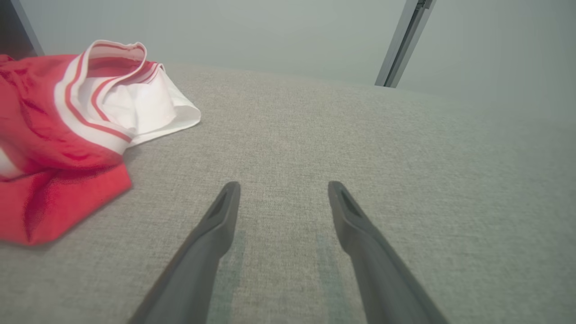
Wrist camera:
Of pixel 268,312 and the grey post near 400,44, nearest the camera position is pixel 268,312.
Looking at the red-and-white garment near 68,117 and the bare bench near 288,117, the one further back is the bare bench.
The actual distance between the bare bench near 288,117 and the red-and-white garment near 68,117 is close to 6.5 inches.
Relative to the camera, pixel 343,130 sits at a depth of 8.4 inches.
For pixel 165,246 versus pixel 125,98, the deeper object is pixel 125,98.
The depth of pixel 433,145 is 8.4 inches.
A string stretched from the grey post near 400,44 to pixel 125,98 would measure 25.4 inches.
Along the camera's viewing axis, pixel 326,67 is 24.0 inches out.
